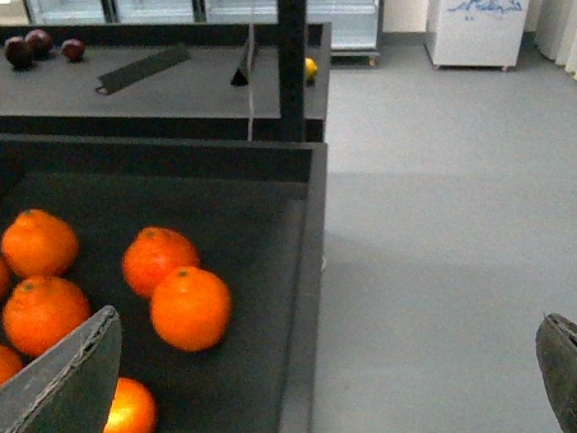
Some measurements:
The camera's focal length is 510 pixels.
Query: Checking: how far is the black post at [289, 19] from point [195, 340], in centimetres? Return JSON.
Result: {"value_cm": 52.3}
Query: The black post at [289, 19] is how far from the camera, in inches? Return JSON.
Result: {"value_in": 31.7}
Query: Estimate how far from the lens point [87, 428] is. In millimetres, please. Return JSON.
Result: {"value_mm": 85}
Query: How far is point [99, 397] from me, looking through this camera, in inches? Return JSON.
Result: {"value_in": 3.5}
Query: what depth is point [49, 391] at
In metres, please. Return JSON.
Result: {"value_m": 0.074}
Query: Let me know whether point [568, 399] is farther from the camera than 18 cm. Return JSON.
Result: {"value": false}
